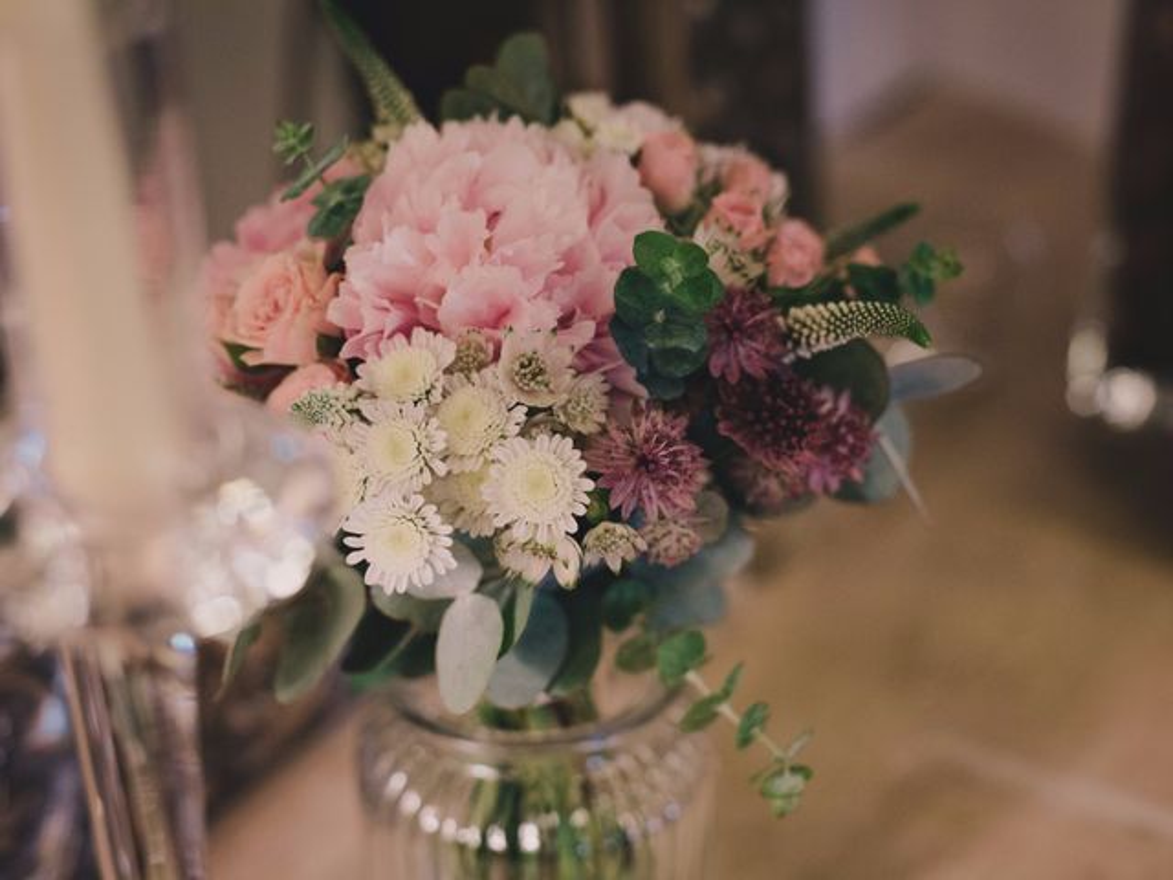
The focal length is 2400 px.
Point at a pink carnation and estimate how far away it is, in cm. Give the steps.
Location: (488, 237)
Opposite edges: (349, 270), (649, 197)
Size in pixels = sqrt((649 - 349)^2 + (270 - 197)^2) = 309 px
Real size ≈ 10.3 cm
Distance from the camera = focal length * real size / size in pixels = 2400 * 10.3 / 309 = 80.0 cm
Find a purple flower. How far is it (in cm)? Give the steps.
Location: (649, 464)
Opposite edges: (596, 439), (699, 490)
Size in pixels = sqrt((699 - 596)^2 + (490 - 439)^2) = 115 px
Real size ≈ 3.8 cm
Distance from the camera = focal length * real size / size in pixels = 2400 * 3.8 / 115 = 79.3 cm
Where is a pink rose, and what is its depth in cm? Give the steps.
Location: (283, 308)
Opposite edges: (253, 363), (316, 248)
Size in pixels = sqrt((316 - 253)^2 + (363 - 248)^2) = 131 px
Real size ≈ 4.5 cm
Distance from the camera = focal length * real size / size in pixels = 2400 * 4.5 / 131 = 82.4 cm
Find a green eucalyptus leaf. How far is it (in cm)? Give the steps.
Location: (317, 629)
Opposite edges: (279, 701), (349, 569)
Size in pixels = sqrt((349 - 279)^2 + (701 - 569)^2) = 149 px
Real size ≈ 5.4 cm
Distance from the camera = focal length * real size / size in pixels = 2400 * 5.4 / 149 = 87.0 cm
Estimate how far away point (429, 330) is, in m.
0.799
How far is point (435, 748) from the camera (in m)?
0.923
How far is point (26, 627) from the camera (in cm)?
102.9
